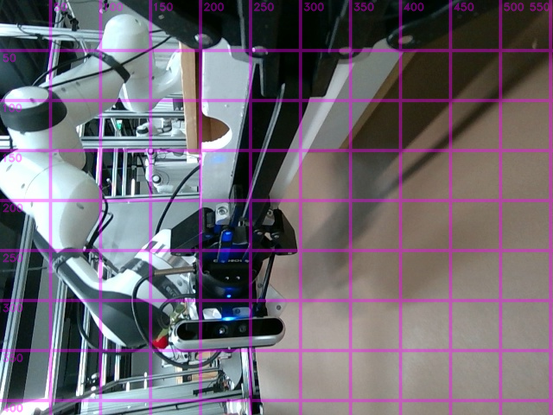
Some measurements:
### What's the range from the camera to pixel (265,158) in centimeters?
18.9 centimeters

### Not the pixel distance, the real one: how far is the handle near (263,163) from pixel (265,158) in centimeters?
0.5 centimeters

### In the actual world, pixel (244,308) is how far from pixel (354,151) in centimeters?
23.4 centimeters

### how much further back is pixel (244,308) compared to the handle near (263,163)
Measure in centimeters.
15.0 centimeters

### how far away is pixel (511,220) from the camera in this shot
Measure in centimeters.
21.7 centimeters

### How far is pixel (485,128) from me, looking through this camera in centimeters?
23.3 centimeters

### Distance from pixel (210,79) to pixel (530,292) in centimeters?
23.2 centimeters

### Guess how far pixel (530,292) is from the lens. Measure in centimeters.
20.7 centimeters

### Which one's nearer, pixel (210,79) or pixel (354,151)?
pixel (210,79)

